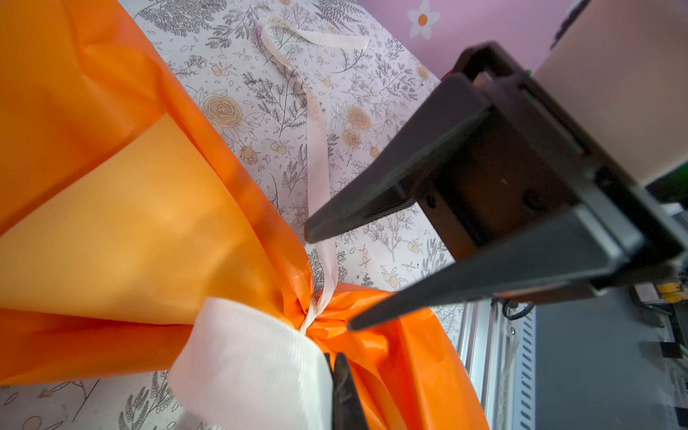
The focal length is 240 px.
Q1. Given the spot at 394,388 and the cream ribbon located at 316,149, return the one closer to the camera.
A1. spot at 394,388

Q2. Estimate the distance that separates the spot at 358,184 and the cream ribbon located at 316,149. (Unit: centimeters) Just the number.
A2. 22.5

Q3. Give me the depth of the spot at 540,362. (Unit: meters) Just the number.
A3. 0.344

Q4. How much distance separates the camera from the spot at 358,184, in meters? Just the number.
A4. 0.091

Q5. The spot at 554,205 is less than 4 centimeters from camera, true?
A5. No.

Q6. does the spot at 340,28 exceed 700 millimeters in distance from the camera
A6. No.

